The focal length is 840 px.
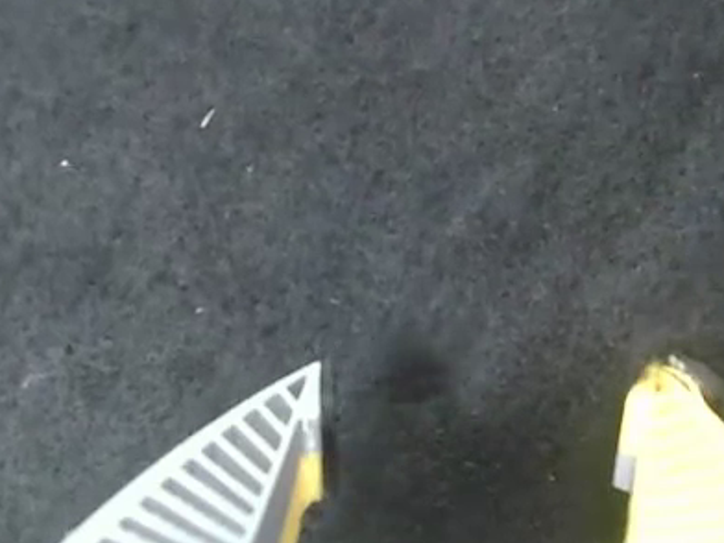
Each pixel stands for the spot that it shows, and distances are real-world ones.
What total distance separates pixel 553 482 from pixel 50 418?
0.267 feet

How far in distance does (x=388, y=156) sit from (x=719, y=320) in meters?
0.057

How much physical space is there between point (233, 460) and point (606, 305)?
0.063 meters

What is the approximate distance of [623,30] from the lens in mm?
129

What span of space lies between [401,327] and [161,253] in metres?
0.040

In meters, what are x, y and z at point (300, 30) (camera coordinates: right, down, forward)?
(-0.010, -0.038, 0.133)

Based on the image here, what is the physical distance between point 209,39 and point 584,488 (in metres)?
0.093

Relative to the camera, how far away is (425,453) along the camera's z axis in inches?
5.26

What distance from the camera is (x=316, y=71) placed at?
133 mm

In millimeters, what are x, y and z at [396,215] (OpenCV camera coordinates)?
(5, -9, 133)

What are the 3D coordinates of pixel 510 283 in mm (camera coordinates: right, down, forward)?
(23, 2, 132)

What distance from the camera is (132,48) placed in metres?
0.135

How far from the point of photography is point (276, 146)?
5.28 inches

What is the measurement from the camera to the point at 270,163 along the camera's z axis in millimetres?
134

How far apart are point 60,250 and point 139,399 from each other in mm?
27

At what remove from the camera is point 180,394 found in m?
0.136

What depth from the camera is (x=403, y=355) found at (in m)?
0.133

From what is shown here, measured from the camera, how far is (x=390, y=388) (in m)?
0.134
